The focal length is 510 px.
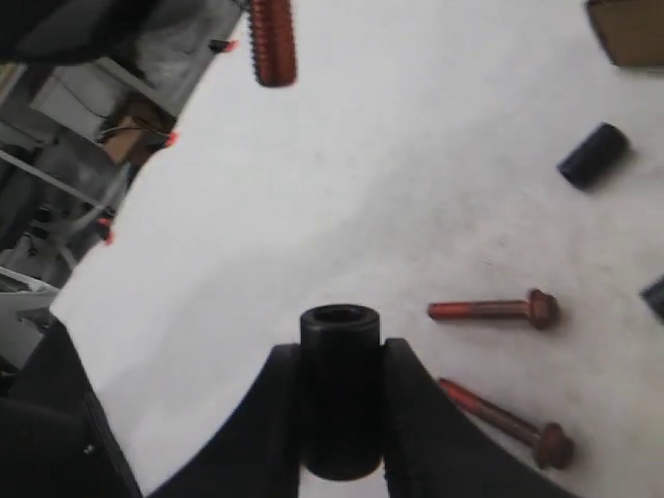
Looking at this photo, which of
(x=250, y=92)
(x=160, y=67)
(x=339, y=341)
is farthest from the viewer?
(x=160, y=67)

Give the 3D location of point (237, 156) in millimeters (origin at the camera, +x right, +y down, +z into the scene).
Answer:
(-108, -78, 557)

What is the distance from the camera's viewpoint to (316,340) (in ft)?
0.34

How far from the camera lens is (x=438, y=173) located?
1.165 ft

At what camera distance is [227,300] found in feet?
1.47

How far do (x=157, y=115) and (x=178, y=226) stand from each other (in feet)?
5.27

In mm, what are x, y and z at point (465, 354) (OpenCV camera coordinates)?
(73, 71, 282)

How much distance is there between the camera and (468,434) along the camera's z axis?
0.08 meters

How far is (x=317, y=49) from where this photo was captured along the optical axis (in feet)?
1.79

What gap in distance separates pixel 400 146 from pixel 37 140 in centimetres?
191.0

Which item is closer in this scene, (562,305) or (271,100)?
(562,305)

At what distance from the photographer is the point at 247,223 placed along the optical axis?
48.1 cm

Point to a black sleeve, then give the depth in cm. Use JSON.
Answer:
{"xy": [340, 385], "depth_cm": 10.4}

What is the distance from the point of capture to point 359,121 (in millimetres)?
440

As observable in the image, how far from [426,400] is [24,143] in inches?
84.48

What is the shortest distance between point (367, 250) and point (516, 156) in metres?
0.12

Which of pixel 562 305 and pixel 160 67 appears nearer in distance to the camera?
pixel 562 305

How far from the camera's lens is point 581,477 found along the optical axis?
22.0cm
